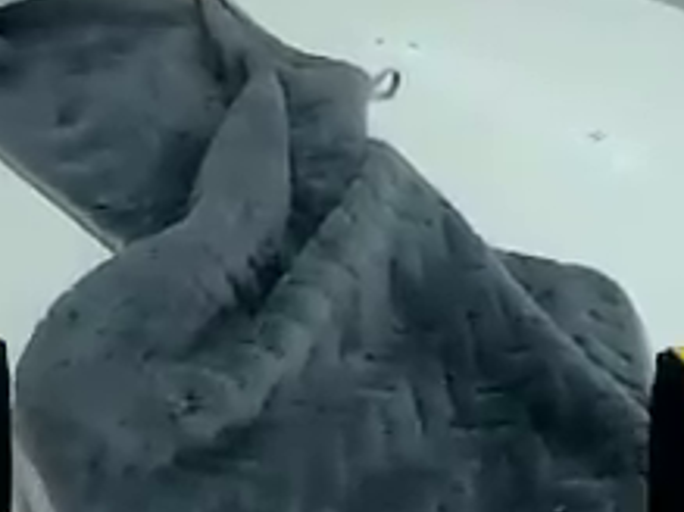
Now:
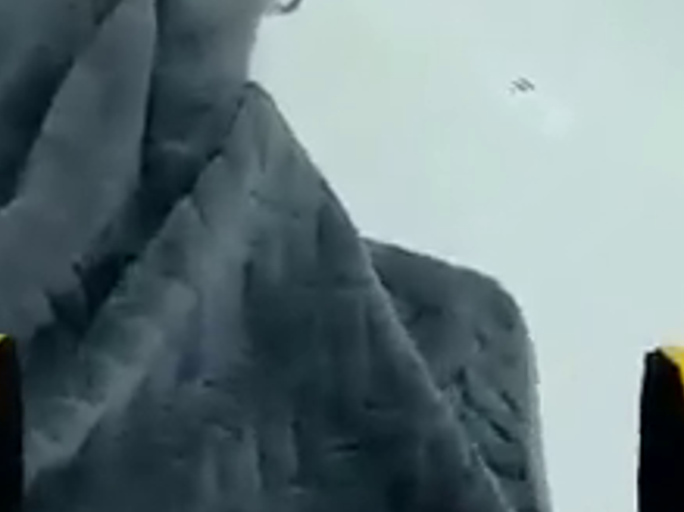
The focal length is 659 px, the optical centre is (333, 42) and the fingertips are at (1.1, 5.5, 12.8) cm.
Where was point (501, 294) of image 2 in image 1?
[606, 280]
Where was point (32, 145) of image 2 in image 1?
[192, 187]
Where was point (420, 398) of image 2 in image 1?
[551, 342]
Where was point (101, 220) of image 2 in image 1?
[262, 231]
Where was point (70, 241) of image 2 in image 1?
[239, 245]
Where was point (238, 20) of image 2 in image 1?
[351, 94]
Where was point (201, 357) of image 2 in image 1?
[360, 333]
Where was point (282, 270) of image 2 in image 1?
[420, 266]
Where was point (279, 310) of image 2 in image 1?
[421, 297]
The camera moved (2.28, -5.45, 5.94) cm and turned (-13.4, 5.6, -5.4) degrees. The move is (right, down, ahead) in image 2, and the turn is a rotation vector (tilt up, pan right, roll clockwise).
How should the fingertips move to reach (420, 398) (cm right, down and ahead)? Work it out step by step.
Match in image 1: (551, 342)
Lens distortion: noticeable, but triangulation still works here
Corrected for the turn = (551, 342) rotated by (13.4, -5.6, 5.4) degrees = (449, 180)
Disparity in y = 180 − 398 = -218 px
Pixels from centre = 180 − 42 = 138 px
Depth = (focal length × move down − pixels from centre × move ahead) / disparity = (659 × (-5.45) − 138 × 5.94) / (-218) = (-3591.55 − 819.72) / (-218) = -4411.27 / (-218) = 20.2 cm
Right of the camera ≈ 3.0 cm
Down from the camera ≈ 12.2 cm
Offset = (right, down, depth) − fingertips = (3.0, 12.2, 20.2) − (1.1, 5.5, 12.8) = (1.9, 6.7, 7.4) cm
Between the fingers? no
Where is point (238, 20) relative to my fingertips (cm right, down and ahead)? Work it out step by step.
Match in image 1: (351, 94)
Lens distortion: small
Corrected for the turn = (351, 94) rotated by (13.4, -5.6, 5.4) degrees = (288, -63)
Disparity in y = -63 − 20 = -83 px
Pixels from centre = -63 − 42 = -105 px
Depth = (focal length × move down − pixels from centre × move ahead) / disparity = (659 × (-5.45) − (-105) × 5.94) / (-83) = (-3591.55 − (-623.7)) / (-83) = -2967.85 / (-83) = 35.8 cm
Right of the camera = (x − centre x) × depth / focal length = (238 − 333) × 35.8 / 659 = -5.2 cm
Down from the camera = (y − centre y) × depth / focal length = (20 − 42) × 35.8 / 659 = -1.2 cm
Offset = (right, down, depth) − fingertips = (-5.2, -1.2, 35.8) − (1.1, 5.5, 12.8) = (-6.3, -6.7, 23.0) cm
Between the fingers? no
